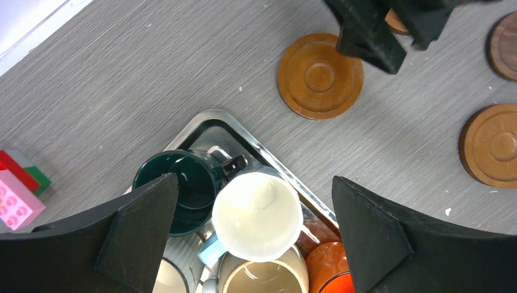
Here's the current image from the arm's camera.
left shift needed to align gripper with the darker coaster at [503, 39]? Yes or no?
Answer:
No
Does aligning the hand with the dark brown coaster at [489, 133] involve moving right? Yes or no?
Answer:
Yes
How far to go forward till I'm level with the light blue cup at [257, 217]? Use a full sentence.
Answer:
For the fingertips to be even with the light blue cup at [257, 217], the arm must advance 3.2 cm.
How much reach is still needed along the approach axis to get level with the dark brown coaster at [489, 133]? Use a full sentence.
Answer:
Measured along the approach axis, the fingertips are short of the dark brown coaster at [489, 133] by 14.8 cm.
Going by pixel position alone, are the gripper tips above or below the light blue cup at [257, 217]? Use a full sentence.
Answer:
The gripper tips appear above the light blue cup at [257, 217] in the shot.
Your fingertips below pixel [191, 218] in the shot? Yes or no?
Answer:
No.
